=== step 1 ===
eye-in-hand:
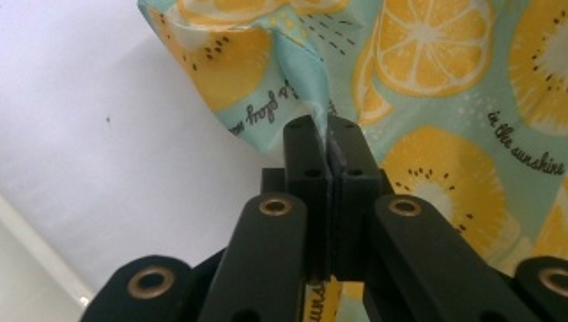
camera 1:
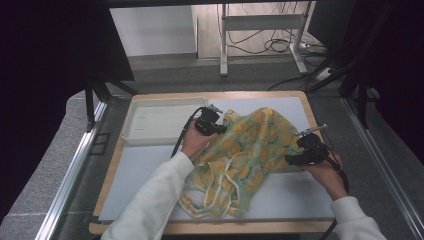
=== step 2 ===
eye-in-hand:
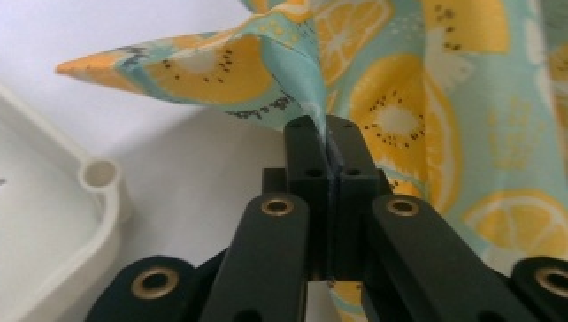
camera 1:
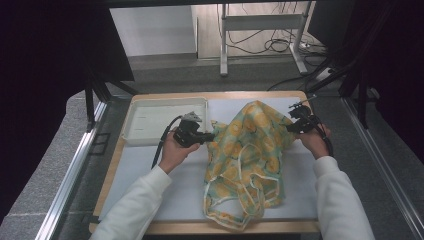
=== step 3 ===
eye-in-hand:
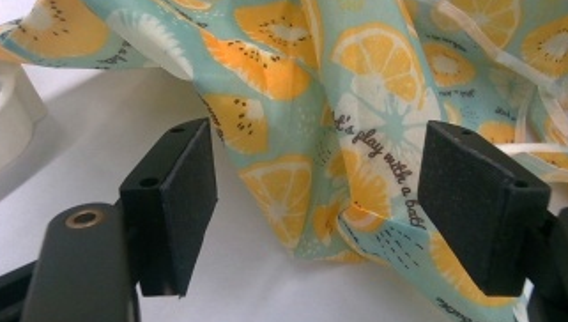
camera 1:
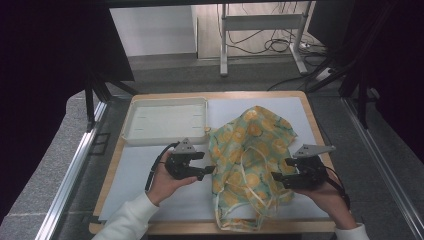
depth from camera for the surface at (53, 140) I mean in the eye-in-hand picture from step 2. 163mm
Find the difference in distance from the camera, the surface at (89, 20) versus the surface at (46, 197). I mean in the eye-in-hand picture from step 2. 64mm
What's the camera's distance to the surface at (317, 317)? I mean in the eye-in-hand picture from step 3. 183mm
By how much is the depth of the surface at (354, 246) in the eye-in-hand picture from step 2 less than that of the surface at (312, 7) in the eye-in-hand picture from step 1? 51mm
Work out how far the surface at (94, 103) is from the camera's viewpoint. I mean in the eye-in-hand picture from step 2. 219mm
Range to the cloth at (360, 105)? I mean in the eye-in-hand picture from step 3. 148mm
